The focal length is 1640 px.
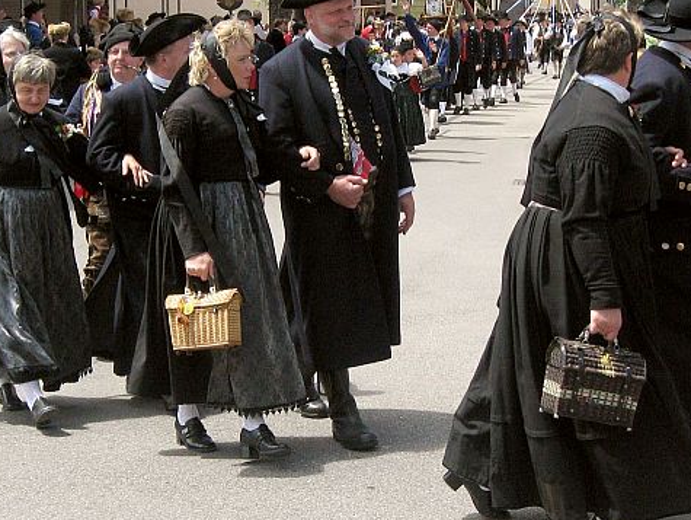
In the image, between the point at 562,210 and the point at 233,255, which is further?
the point at 233,255

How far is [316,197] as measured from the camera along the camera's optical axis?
687cm

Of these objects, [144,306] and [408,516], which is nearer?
[408,516]

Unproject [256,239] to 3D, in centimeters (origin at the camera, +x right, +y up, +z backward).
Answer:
(-36, 8, -674)

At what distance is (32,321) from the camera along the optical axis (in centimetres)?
758

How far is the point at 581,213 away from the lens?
5.33 metres

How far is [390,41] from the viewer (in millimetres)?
28259

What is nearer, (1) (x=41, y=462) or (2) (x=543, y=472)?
(2) (x=543, y=472)

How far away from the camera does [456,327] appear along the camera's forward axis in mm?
9858

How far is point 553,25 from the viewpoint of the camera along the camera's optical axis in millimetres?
63401

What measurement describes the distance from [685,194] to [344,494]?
1753mm

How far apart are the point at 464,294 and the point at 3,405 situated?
4010mm

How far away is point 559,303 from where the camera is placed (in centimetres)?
545

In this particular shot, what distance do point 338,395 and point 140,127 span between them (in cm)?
160

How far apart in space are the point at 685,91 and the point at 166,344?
2496mm

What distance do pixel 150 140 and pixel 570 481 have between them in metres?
3.03

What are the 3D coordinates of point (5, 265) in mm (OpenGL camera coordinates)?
(-1568, -27, -7582)

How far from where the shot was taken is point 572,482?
545 centimetres

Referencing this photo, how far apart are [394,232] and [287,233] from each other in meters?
0.47

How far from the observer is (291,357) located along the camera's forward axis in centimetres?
678

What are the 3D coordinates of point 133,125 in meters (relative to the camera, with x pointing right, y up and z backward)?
(-0.98, 0.62, -7.61)
